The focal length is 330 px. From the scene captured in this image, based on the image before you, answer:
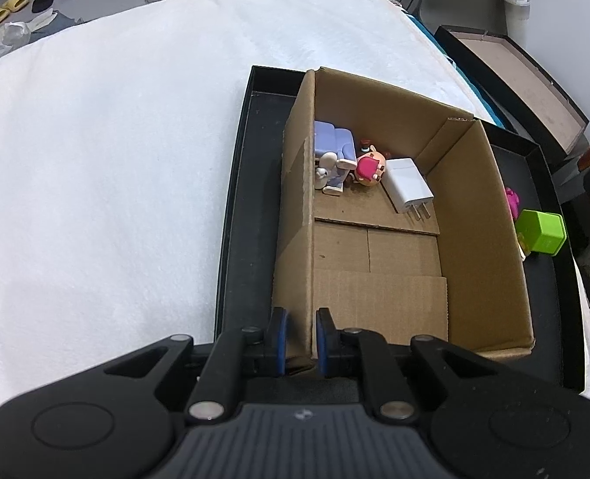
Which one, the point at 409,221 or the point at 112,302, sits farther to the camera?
the point at 409,221

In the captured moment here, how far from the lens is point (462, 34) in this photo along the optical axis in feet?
1.808

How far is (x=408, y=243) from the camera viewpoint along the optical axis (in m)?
0.281

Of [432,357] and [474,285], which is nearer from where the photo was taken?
[432,357]

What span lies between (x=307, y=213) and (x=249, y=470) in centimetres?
14.1

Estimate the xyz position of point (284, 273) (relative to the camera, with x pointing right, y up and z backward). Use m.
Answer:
(-0.006, -0.020, -0.194)

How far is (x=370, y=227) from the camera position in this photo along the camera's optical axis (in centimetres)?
27.8

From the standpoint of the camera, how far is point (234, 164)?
0.255 metres

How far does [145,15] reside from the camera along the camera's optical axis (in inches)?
13.37

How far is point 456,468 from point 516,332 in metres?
0.195

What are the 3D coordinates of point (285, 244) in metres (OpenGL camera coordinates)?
(-0.006, -0.003, -0.201)

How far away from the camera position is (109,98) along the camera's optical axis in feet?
0.924

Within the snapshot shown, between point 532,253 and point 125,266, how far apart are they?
0.441 m

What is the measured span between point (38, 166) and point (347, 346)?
316 mm

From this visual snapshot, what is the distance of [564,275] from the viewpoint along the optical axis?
1.037 ft

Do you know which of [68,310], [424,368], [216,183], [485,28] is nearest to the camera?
[424,368]

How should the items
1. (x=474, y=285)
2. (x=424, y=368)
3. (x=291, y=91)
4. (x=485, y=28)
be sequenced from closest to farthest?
1. (x=424, y=368)
2. (x=474, y=285)
3. (x=291, y=91)
4. (x=485, y=28)

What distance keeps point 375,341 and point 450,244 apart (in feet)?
0.687

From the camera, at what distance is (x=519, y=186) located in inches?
14.48

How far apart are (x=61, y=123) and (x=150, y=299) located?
0.215m

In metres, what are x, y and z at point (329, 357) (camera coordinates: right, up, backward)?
(0.011, -0.038, -0.100)

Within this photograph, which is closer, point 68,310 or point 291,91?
point 68,310

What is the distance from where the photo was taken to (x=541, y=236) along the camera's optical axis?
0.951ft
